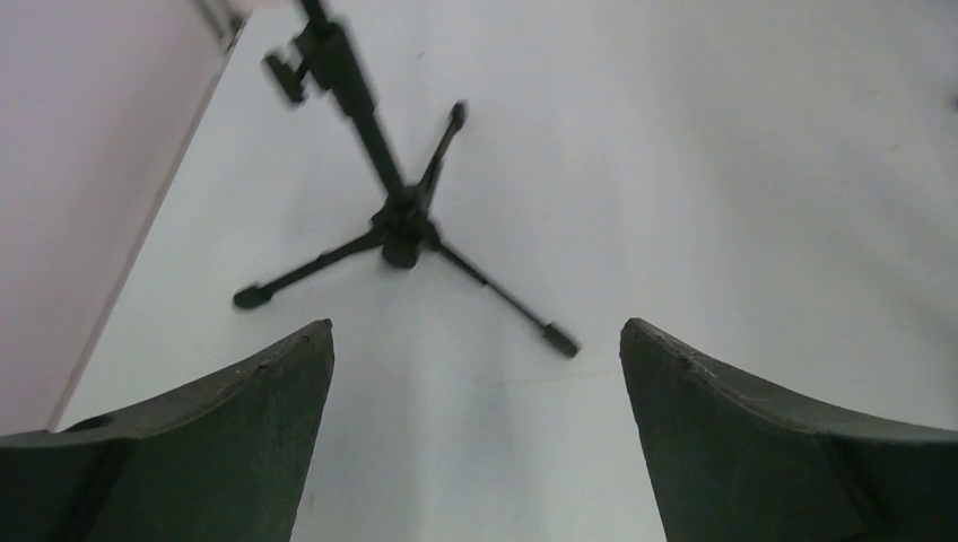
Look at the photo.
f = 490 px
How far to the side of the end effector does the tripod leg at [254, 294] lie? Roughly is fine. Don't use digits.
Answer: Fourteen centimetres left.
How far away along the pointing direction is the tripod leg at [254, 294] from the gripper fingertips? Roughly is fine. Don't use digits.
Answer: Eleven centimetres.
